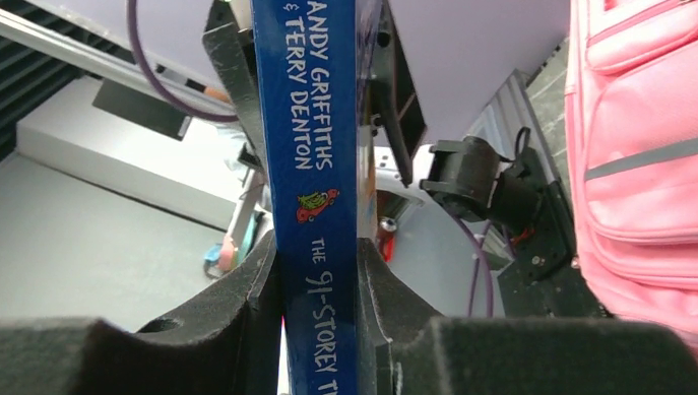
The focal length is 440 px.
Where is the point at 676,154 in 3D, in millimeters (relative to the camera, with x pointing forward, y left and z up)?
(291, -215, 28)

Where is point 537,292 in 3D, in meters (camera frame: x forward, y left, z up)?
(0.507, -0.215, -0.109)

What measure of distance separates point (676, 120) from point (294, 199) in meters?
0.308

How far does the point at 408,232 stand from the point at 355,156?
2.743ft

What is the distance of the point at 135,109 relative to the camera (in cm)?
99.2

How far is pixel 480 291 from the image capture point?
2.022ft

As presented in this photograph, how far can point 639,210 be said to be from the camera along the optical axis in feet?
1.034

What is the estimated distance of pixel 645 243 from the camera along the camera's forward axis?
1.013 ft

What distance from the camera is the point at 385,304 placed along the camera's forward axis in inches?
3.39

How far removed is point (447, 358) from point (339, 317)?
0.095 m

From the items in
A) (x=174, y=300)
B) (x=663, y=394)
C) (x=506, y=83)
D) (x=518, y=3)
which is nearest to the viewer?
(x=663, y=394)

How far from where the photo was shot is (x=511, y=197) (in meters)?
0.535

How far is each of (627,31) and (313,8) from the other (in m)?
0.385

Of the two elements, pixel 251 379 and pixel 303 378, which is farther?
pixel 303 378

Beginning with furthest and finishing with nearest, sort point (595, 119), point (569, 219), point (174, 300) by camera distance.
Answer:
point (174, 300) → point (569, 219) → point (595, 119)

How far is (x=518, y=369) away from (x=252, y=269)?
84mm

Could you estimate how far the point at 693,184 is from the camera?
0.907 feet

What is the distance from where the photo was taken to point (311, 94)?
0.102 metres

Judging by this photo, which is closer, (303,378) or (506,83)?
(303,378)

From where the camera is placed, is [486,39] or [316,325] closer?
[316,325]

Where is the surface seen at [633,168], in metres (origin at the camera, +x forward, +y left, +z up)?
(0.326, -0.209, 0.022)

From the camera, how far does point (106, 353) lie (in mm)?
38
